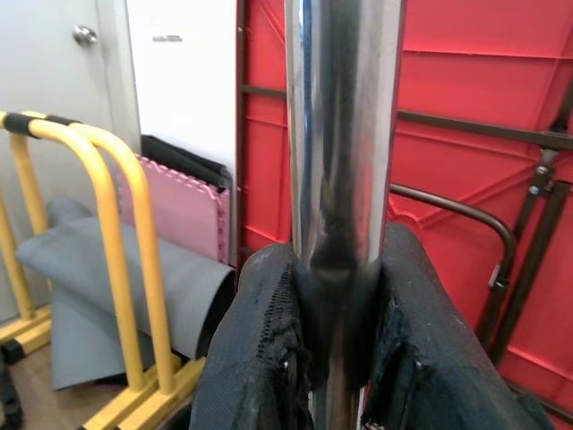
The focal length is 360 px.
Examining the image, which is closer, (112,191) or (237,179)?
(112,191)

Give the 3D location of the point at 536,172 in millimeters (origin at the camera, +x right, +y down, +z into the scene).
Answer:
(361, -55, 524)

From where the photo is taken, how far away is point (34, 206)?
108.5 cm

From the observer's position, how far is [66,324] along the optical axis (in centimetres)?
103.4

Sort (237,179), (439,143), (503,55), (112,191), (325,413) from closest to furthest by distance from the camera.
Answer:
(325,413) → (503,55) → (439,143) → (112,191) → (237,179)

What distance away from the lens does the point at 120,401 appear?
3.214 feet

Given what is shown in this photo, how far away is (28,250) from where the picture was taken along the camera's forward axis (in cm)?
102.9

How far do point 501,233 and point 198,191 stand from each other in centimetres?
77.6

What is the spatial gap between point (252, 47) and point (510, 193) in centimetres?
59.8

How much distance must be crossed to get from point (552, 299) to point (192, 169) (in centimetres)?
91.4

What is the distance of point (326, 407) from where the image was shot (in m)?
0.083

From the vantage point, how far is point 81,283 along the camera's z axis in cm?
99.0

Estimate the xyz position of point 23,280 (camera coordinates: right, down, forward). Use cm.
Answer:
(-84.6, 22.7, 117.6)

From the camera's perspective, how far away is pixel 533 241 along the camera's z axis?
518 millimetres

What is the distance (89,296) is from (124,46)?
83.6 cm

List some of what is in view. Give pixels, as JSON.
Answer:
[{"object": "pole", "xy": [341, 134]}]

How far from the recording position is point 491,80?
0.533 m
